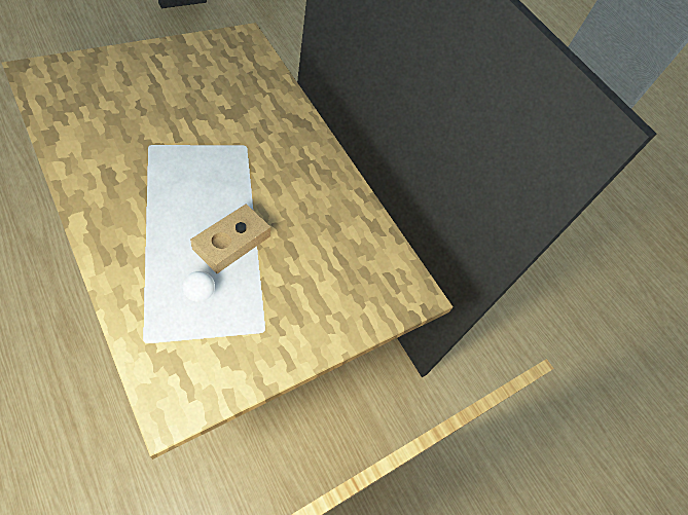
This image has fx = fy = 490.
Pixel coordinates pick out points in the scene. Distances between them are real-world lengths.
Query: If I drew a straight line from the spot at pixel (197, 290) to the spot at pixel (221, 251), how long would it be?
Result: 10.0 cm
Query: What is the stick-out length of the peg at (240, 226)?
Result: 0.8 cm
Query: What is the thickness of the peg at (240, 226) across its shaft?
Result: 2.1 cm
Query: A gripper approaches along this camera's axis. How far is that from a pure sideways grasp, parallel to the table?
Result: 56°
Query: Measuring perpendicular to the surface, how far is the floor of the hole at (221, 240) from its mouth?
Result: 1.4 cm
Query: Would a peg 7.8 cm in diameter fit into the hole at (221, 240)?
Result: no
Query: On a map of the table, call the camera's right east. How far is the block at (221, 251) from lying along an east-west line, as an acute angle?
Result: 46°
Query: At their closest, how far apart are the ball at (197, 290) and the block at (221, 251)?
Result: 2.4 cm
